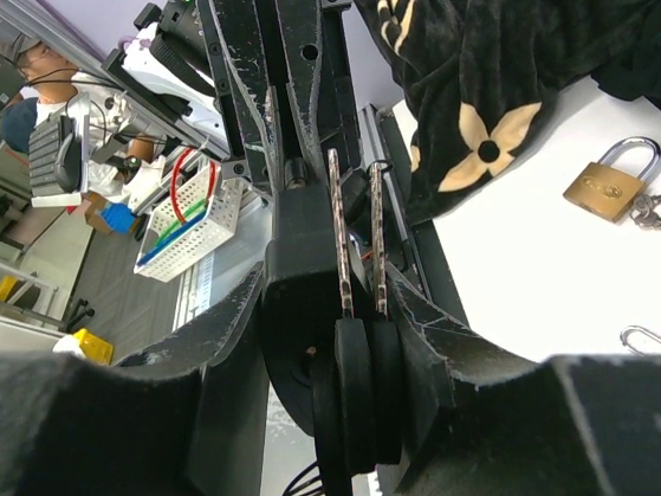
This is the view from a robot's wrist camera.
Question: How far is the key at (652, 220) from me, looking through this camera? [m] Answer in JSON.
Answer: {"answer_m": 0.456}

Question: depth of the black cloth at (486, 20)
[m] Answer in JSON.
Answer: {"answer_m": 0.541}

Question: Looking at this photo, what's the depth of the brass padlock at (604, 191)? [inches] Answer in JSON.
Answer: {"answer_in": 19.4}

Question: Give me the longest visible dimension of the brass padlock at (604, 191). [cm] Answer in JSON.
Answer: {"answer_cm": 10.3}

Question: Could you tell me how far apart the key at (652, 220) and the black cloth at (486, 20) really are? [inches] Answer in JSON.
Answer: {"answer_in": 11.2}

